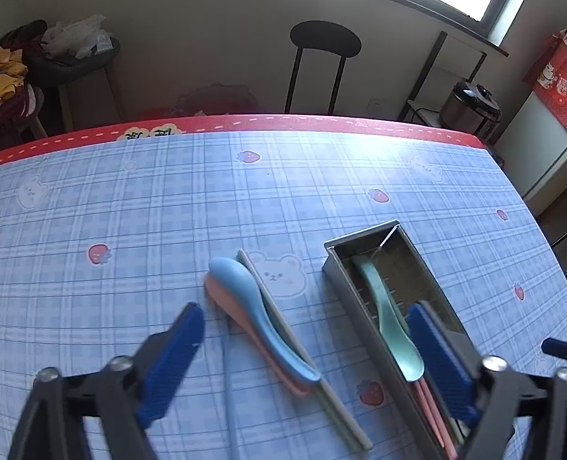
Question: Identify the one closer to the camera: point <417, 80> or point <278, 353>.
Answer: point <278, 353>

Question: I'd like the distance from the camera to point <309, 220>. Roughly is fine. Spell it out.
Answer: thirty-three centimetres

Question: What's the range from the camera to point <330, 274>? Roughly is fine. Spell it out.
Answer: twenty-eight centimetres

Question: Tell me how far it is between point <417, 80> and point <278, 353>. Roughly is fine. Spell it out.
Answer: one hundred forty-seven centimetres

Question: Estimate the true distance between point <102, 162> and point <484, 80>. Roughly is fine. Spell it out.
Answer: one hundred eighty-four centimetres

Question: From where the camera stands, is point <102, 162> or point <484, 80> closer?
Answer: point <102, 162>

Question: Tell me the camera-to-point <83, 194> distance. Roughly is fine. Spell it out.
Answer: thirty centimetres

